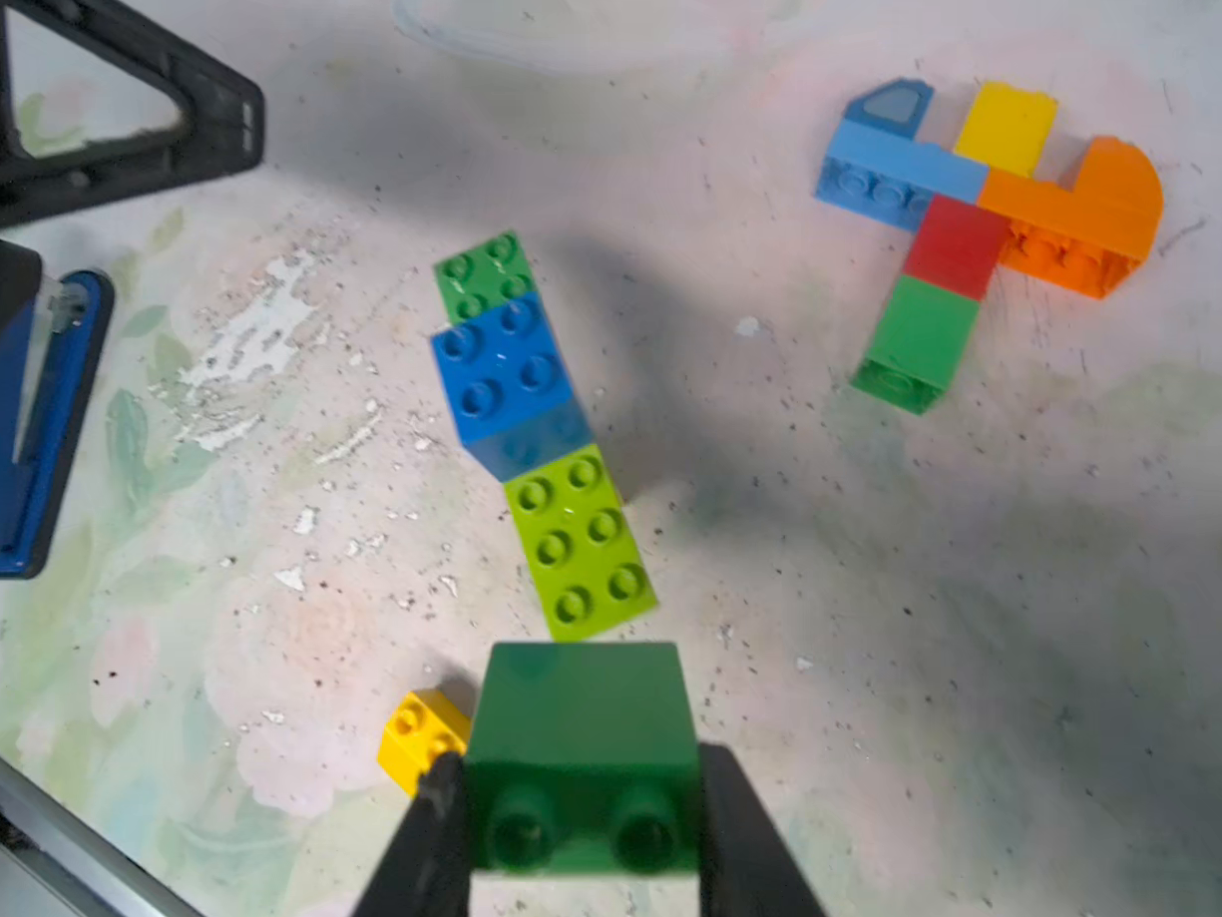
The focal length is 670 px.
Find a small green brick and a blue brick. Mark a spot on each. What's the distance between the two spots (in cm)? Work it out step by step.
Small green brick: pixel (568, 510), depth: about 18.9 cm
Blue brick: pixel (501, 368), depth: about 18.0 cm
Gap in the image plane: about 4.1 cm
Depth gap = 18.9 - 18.0 = 0.9 cm
Straight-line distance = sqrt(gap in the image plane^2 + depth gap^2) = sqrt(4.1^2 + 0.9^2) = 4.2 cm
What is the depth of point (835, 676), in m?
0.263
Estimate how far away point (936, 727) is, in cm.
25.2
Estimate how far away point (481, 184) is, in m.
0.369
